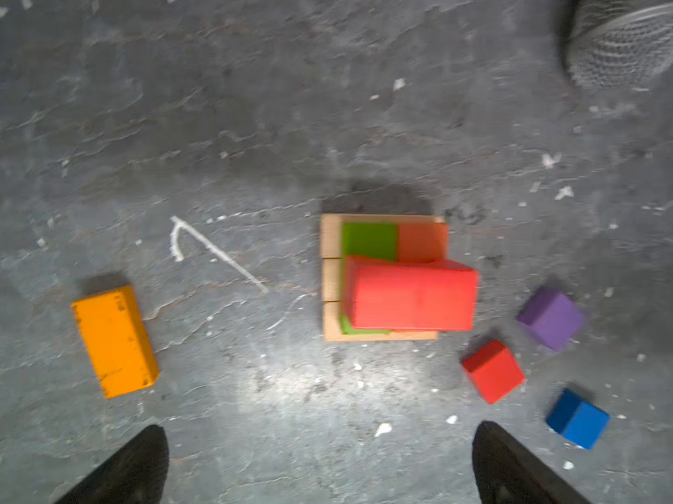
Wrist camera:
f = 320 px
If this photo were cropped to just its right half, would most of the red block at (495, 373) survive the crop?
Answer:
Yes.
If the red block at (495, 373) stays put and the green block at (367, 238) is nudged sideways toward it, is the green block at (367, 238) nudged right or left?
Answer:
Right.
If this image were a map with north pointing up, which of the green block at (367, 238) or the orange block at (108, 314) would lie further north?
Answer:
The green block.
Suppose the green block at (367, 238) and the orange block at (108, 314) switched positions. On which side of the green block at (367, 238) would the orange block at (108, 314) then be, left or right?
Answer:
Right.
